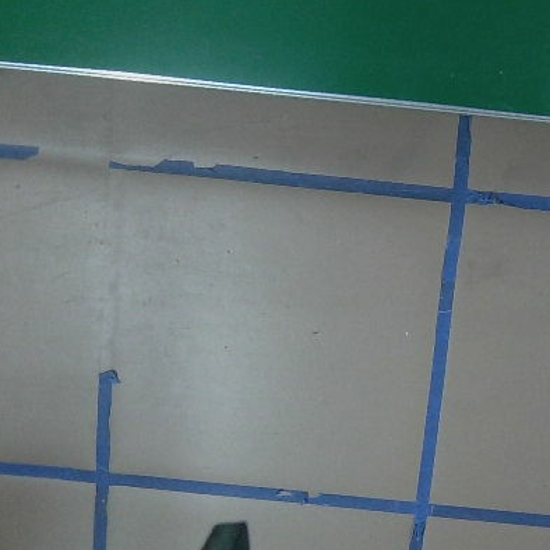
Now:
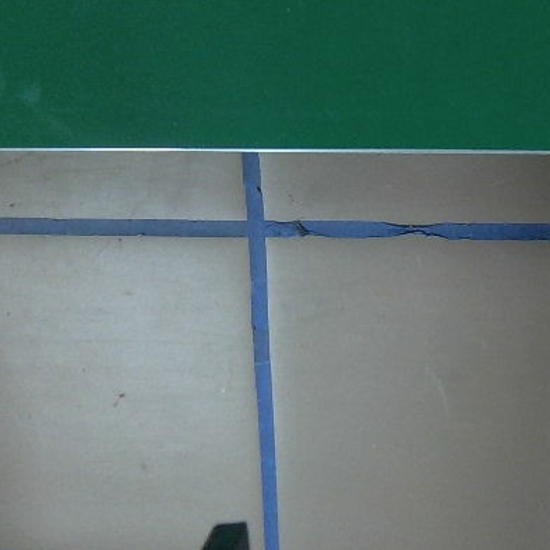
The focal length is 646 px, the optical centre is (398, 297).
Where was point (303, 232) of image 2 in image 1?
[497, 201]
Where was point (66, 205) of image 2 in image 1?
[303, 163]
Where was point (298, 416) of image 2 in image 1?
[467, 361]
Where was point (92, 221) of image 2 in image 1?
[323, 177]
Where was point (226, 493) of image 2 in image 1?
[392, 430]
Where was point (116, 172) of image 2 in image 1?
[351, 139]
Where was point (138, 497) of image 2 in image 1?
[311, 430]
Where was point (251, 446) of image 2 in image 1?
[422, 386]
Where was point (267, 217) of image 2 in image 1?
[470, 186]
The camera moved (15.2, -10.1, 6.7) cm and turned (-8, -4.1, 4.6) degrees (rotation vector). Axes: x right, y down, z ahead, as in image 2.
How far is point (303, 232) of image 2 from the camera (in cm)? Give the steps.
Same point in image 1: (497, 201)
Lens distortion: small
Corrected for the turn = (497, 201) rotated by (8, 4.1, -4.6) degrees = (537, 94)
Shift in x = 537 - 303 = 234 px
Pixels from centre = 537 - 398 = 139 px
Depth = (focal length * move right - pixels from centre * move ahead) / shift = (646 * 15.2 - 139 * 6.7) / 234 = (9819.2 - 931.3) / 234 = 8887.9 / 234 = 38.0 cm
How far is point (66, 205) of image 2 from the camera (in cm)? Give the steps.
Same point in image 1: (303, 163)
Lens distortion: small
Corrected for the turn = (303, 163) rotated by (8, 4.1, -4.6) degrees = (333, 74)
Shift in x = 333 - 66 = 267 px
Pixels from centre = 333 - 398 = -65 px
Depth = (focal length * move right - pixels from centre * move ahead) / shift = (646 * 15.2 - (-65) * 6.7) / 267 = (9819.2 - (-435.5)) / 267 = 10254.7 / 267 = 38.4 cm
